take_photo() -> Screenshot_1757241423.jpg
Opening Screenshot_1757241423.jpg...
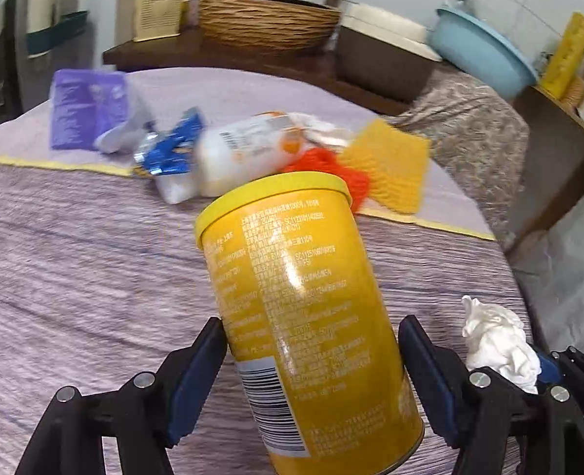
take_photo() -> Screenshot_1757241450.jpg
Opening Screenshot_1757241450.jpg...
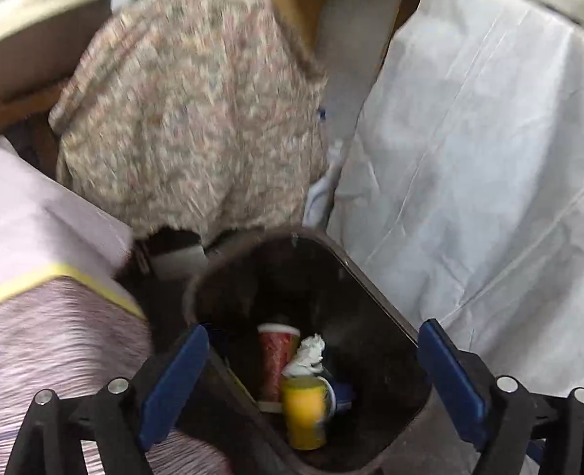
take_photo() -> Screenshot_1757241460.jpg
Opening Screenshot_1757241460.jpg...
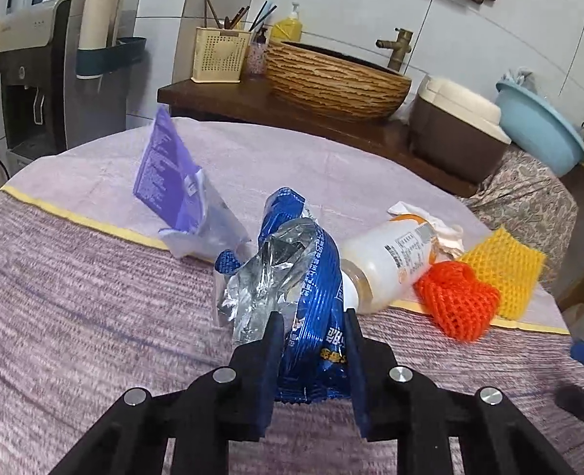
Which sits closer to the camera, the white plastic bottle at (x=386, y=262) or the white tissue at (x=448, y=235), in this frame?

The white plastic bottle

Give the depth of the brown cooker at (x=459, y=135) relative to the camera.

51.1 centimeters

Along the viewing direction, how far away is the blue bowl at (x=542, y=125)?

51.3 centimeters

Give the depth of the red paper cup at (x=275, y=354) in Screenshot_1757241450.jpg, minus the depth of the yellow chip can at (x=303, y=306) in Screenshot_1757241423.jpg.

42.1 centimeters

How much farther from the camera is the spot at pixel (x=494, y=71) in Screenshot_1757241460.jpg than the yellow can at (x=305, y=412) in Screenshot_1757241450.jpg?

33.4 centimeters

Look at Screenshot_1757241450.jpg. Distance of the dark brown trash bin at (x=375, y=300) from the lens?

35.6 centimeters

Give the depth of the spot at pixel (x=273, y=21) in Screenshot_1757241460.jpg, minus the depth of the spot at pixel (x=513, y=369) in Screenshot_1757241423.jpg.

72.5 centimeters

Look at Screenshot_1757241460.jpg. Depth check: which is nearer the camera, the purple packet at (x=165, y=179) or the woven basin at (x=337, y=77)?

The purple packet

